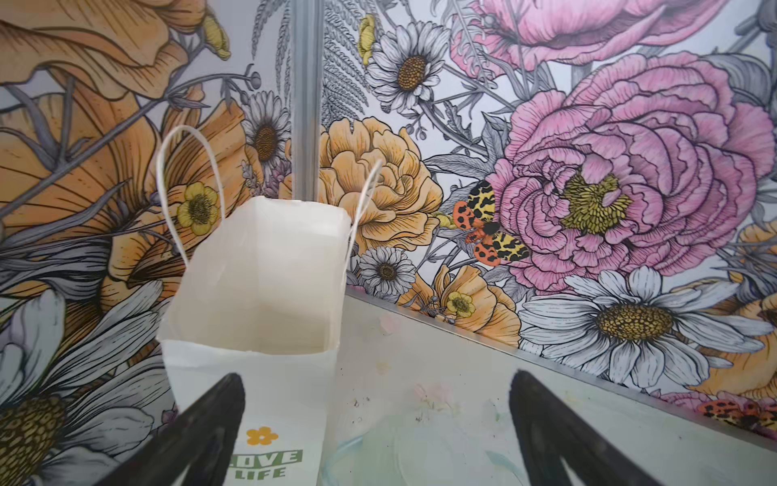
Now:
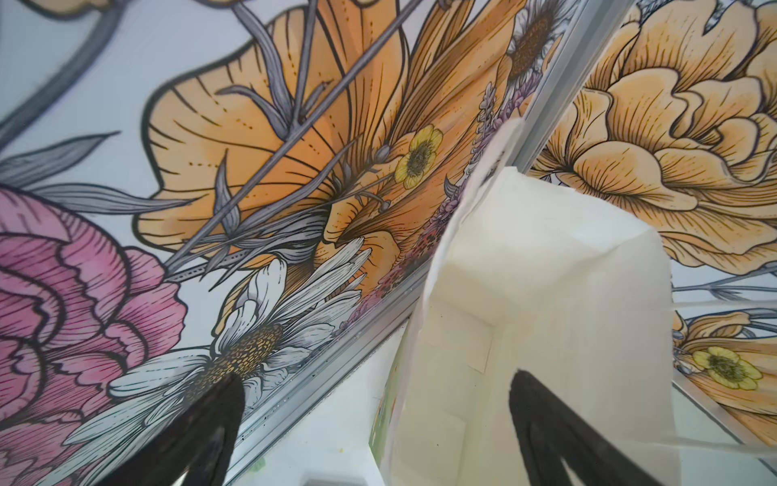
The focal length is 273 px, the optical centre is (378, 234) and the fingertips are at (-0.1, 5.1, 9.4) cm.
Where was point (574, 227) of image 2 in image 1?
[314, 224]
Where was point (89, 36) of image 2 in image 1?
out of view
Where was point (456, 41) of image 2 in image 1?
[197, 130]
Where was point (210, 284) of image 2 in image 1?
out of view
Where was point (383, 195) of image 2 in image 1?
[172, 237]
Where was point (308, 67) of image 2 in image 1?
[70, 126]
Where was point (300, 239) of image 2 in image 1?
[79, 270]
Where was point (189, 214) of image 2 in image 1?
out of view
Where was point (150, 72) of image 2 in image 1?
out of view
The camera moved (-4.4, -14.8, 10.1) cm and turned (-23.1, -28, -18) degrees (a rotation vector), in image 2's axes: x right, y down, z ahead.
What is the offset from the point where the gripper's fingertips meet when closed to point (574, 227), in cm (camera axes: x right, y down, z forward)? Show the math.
Same point in image 1: (314, 224)
Lens distortion: small
Corrected for the turn = (314, 224) rotated by (23.1, 28, 18) degrees = (477, 104)
Shift in y = 104 − 227 = -123 px
Pixels from centre = 104 − 234 = -130 px
Depth = (focal length × move down − pixels from centre × move ahead) / shift = (273 × (-14.8) − (-130) × 10.1) / (-123) = (-4040.4 − (-1313)) / (-123) = -2727.4 / (-123) = 22.2 cm
Right of the camera = (x − centre x) × depth / focal length = (574 − 378) × 22.2 / 273 = 15.9 cm
Down from the camera = (y − centre y) × depth / focal length = (227 − 234) × 22.2 / 273 = -0.6 cm
From the fingertips = (right, down, depth) − fingertips = (15.9, -0.6, 22.2) − (-0.1, 5.1, 9.4) = (16.0, -5.7, 12.8) cm
Between the fingers? no
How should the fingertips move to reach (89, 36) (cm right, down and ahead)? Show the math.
Same point in image 1: out of view, so can't triangulate
Depth by eye ≈ 7.7 cm
Right of the camera ≈ -8.2 cm
Down from the camera ≈ -5.2 cm
From the fingertips = (right, down, depth) − fingertips = (-8.2, -5.2, 7.7) − (-0.1, 5.1, 9.4) = (-8.1, -10.3, -1.7) cm
Between the fingers? no
